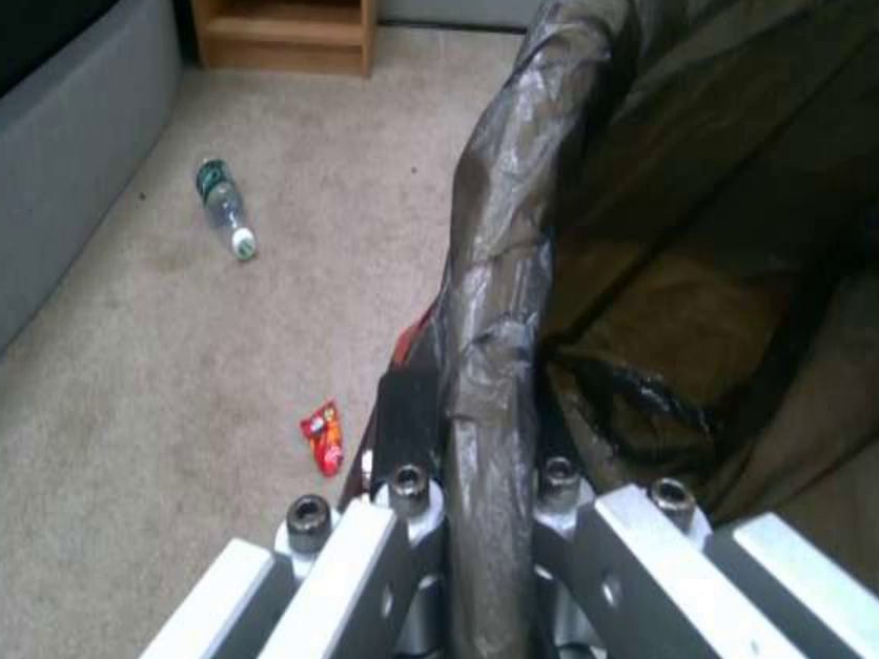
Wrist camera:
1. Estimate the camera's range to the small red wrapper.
0.586 meters
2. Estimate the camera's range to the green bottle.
0.804 meters
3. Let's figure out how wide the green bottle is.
0.058 meters
